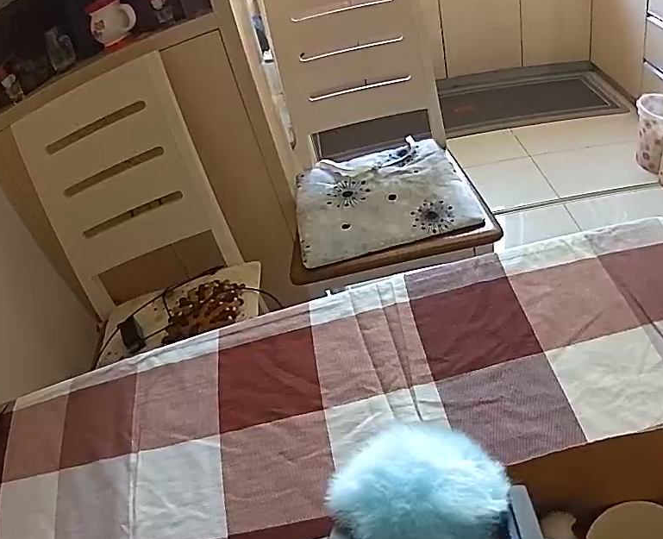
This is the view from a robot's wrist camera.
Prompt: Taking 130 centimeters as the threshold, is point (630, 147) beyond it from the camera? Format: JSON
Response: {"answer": true}

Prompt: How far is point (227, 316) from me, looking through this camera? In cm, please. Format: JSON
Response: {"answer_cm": 101.2}

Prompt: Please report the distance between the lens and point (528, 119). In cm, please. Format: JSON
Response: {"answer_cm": 210.0}

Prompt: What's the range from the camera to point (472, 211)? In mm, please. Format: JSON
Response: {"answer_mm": 1064}

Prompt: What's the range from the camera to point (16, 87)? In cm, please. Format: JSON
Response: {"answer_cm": 99.0}

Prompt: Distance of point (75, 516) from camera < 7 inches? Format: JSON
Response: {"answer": false}

